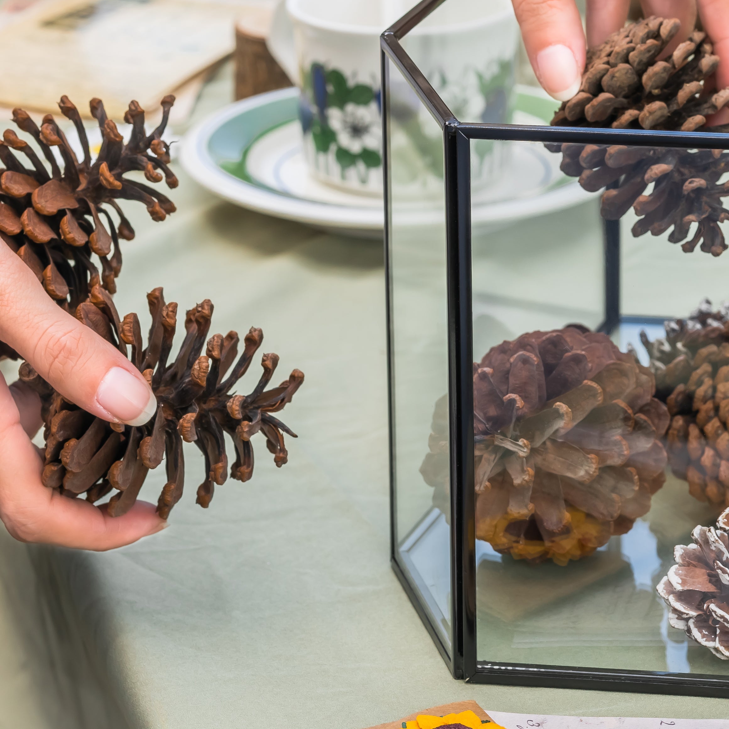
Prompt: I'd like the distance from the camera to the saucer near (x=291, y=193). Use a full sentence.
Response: The distance between the camera and the saucer near (x=291, y=193) comes out to 26.9 in.

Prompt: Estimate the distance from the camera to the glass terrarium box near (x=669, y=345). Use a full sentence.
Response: Measured from the camera, the glass terrarium box near (x=669, y=345) is 18.7 in away.

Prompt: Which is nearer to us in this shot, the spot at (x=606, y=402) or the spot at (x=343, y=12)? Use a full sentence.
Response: Looking at the spot at (x=606, y=402) and the spot at (x=343, y=12), what sits nearer the lens is the spot at (x=606, y=402).

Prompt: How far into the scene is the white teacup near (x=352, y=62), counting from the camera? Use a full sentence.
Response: The white teacup near (x=352, y=62) lies at roughly 25.4 in from the camera.

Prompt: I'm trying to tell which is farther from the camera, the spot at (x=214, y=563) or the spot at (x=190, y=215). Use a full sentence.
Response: Between the spot at (x=214, y=563) and the spot at (x=190, y=215), the more distant from the lens is the spot at (x=190, y=215).

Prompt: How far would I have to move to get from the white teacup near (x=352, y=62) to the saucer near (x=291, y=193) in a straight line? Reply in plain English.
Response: Straight-line distance, the white teacup near (x=352, y=62) to the saucer near (x=291, y=193): 2.7 in.

